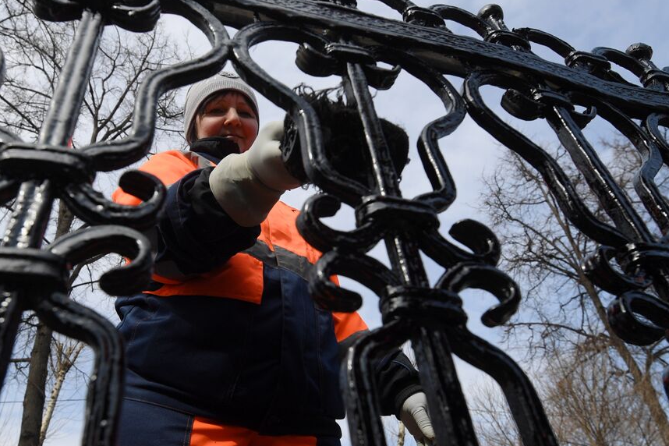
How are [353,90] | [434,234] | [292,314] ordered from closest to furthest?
[434,234] → [353,90] → [292,314]

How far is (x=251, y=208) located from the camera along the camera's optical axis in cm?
140

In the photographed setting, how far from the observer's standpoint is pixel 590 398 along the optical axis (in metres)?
9.13

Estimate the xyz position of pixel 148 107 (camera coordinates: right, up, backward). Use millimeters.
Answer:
(-309, 189, -891)

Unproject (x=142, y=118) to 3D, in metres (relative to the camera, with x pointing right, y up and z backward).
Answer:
(-0.31, 0.17, -0.87)

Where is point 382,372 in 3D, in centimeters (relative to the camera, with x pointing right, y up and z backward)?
(19, -62, -224)

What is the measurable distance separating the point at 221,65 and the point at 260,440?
113 centimetres

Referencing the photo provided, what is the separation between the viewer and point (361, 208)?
2.85 feet

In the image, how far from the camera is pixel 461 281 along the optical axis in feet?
2.72

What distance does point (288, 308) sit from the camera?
1783 millimetres

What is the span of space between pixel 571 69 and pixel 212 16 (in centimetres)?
105

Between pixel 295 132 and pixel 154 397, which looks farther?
pixel 154 397

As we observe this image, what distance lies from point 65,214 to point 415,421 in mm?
7299

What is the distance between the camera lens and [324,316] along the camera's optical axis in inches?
76.0

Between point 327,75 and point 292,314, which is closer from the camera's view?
point 327,75

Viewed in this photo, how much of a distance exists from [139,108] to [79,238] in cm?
32

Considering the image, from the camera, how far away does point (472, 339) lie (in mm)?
771

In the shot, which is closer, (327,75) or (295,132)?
(295,132)

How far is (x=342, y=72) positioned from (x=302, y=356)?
2.88 ft

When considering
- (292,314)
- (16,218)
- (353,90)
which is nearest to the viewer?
(16,218)

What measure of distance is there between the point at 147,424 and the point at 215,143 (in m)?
1.20

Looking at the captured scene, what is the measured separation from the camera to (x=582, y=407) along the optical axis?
9104 millimetres

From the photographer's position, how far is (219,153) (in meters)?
2.24
